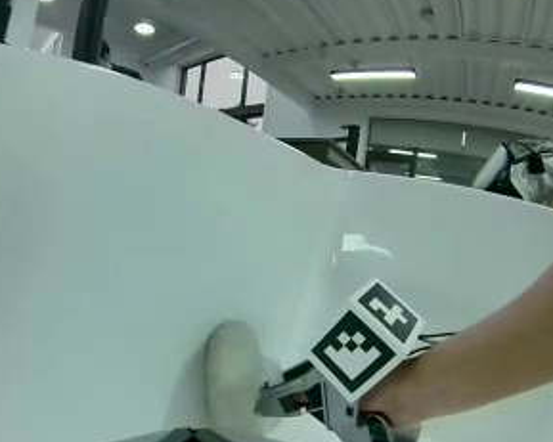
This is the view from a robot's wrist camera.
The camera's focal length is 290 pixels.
Pixel (209, 221) further away than pixel (92, 144)? True or false?
Answer:
True.
Pixel (324, 215) closer than 300 millimeters to the lens? True or false?
Answer:
False.
Between pixel (416, 263) and pixel (368, 389), which is further from where the shot was taken? Use a full sentence.
Answer:
Of pixel (368, 389) and pixel (416, 263), the one sitting further away is pixel (416, 263).
i need the depth for pixel (228, 242)
(Unit: mm) Use a full sentence.
Answer:
Along the camera's viewing axis, pixel (228, 242) is 360 millimeters out.
What's the z-distance of pixel (452, 242) from the camera? (Unit: mm) Use a full sentence.
Answer:
Pixel (452, 242) has a depth from the camera of 550 millimeters.
